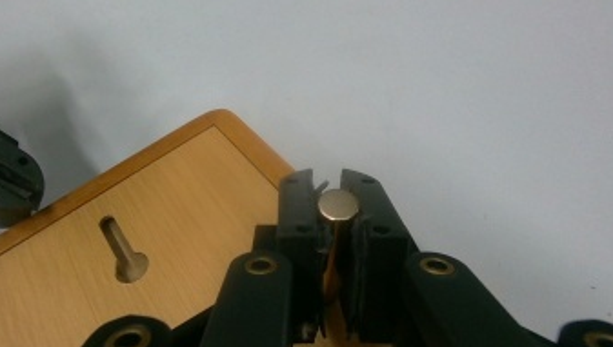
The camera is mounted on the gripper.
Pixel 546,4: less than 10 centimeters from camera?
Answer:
No
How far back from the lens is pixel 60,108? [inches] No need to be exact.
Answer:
8 inches
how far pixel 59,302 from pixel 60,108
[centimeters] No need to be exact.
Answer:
13 centimeters
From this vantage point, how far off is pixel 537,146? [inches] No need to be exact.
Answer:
6 inches
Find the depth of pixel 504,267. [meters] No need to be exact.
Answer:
0.13 meters
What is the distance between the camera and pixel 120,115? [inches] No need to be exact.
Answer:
7 inches
